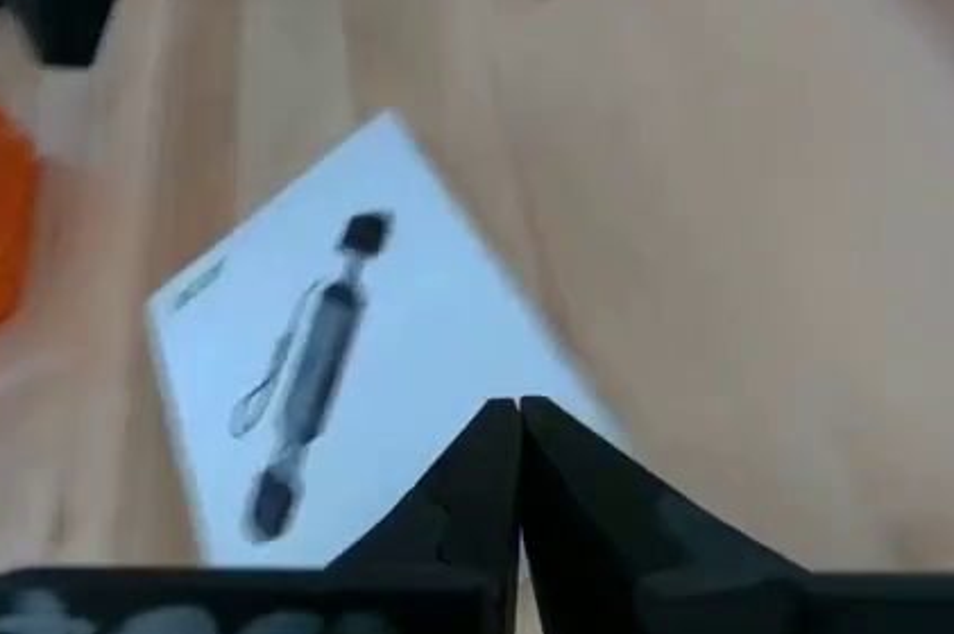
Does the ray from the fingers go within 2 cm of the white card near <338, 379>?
no
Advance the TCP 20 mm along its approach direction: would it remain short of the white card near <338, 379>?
yes
